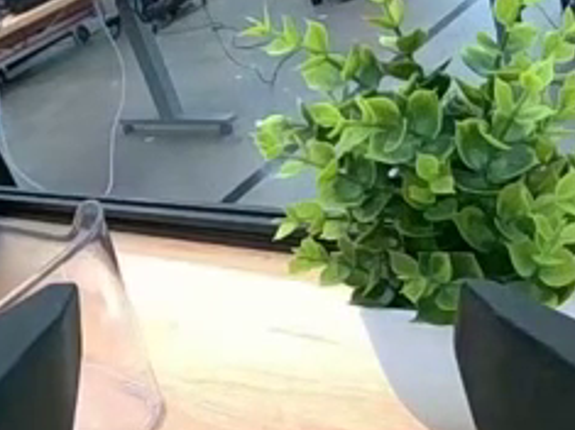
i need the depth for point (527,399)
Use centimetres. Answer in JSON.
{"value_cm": 9.0}

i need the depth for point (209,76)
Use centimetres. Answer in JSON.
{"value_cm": 388.4}

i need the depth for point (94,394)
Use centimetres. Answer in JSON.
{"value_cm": 37.7}

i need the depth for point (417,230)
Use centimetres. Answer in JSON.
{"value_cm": 25.1}

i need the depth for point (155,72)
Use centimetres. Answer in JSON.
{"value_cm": 324.6}

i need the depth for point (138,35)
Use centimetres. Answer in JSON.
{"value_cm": 308.2}

